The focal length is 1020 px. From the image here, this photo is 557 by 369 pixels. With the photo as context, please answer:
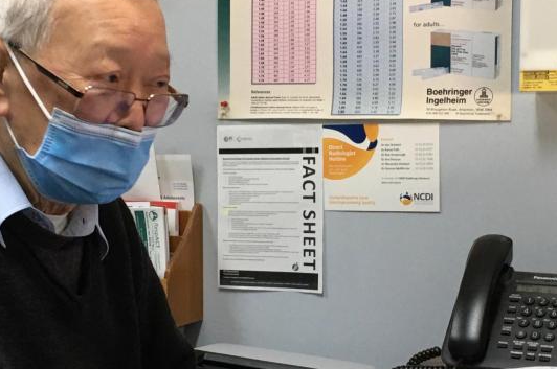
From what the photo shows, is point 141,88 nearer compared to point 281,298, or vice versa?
point 141,88

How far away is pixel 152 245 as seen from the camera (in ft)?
6.19

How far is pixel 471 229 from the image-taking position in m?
1.82

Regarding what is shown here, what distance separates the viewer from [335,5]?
1901 millimetres

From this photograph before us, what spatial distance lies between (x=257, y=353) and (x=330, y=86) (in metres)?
0.53

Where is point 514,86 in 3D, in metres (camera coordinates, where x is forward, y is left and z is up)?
(1.79, -0.41, 0.17)

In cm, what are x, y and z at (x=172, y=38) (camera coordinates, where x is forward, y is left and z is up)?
(202, 21, 28)

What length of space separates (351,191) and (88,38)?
852mm

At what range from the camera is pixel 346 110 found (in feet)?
6.21

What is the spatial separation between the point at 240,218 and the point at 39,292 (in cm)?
89

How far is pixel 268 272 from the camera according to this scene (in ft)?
6.40

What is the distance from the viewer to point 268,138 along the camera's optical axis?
6.39 feet

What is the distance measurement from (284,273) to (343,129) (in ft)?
0.97

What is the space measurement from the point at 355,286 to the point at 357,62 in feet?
1.35

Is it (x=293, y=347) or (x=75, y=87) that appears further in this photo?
(x=293, y=347)

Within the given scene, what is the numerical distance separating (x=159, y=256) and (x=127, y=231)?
0.56 m

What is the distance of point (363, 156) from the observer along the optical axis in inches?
74.0

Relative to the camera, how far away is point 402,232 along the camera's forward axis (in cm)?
187

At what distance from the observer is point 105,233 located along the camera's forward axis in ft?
4.24

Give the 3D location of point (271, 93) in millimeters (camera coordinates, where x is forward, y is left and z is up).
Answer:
(1946, 13, 170)

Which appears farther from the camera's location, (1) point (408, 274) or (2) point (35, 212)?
(1) point (408, 274)
